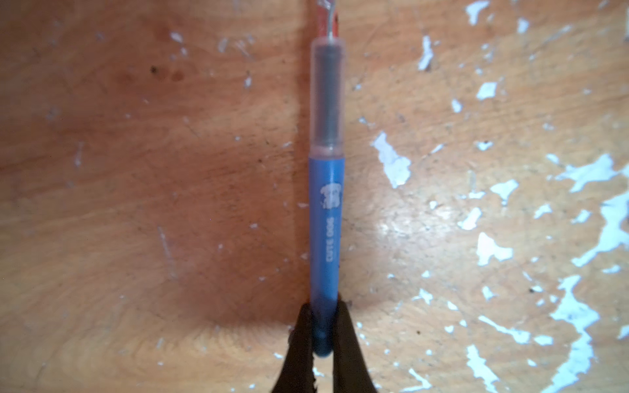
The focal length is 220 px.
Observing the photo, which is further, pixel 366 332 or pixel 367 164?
pixel 366 332

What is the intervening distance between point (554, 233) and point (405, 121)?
0.077 meters

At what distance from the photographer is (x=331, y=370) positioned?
0.062 meters

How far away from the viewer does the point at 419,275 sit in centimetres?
9.3

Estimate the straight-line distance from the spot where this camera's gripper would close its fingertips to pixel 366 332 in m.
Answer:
0.025

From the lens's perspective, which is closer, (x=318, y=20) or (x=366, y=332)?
(x=318, y=20)

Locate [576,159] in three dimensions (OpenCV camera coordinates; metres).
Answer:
(0.094, -0.010, 0.081)

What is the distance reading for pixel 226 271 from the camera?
0.090m

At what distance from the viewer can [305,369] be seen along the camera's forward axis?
63 mm

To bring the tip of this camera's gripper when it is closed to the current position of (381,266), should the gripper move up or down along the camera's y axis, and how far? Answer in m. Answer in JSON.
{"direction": "up", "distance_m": 0.021}

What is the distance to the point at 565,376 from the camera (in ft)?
0.367

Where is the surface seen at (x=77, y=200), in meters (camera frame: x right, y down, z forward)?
(-0.089, 0.004, 0.081)

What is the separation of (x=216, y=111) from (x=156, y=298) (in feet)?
0.257

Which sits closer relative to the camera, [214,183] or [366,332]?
[214,183]

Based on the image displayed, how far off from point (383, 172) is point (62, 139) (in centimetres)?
11.2

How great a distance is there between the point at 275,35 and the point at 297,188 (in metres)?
0.046

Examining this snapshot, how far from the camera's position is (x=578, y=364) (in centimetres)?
11.0

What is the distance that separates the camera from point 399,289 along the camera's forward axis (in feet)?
0.311

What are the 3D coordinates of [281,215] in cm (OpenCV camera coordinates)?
(-1.5, 1.0, 8.4)

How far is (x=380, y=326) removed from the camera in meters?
0.100

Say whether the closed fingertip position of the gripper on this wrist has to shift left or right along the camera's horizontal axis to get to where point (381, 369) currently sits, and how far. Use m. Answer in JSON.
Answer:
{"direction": "right", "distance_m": 0.031}

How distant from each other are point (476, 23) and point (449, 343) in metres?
0.122

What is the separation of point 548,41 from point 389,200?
0.068 metres

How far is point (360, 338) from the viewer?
0.335 feet

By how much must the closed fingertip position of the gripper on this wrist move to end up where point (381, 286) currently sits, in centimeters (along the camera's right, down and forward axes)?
(2.7, -1.2, 0.0)
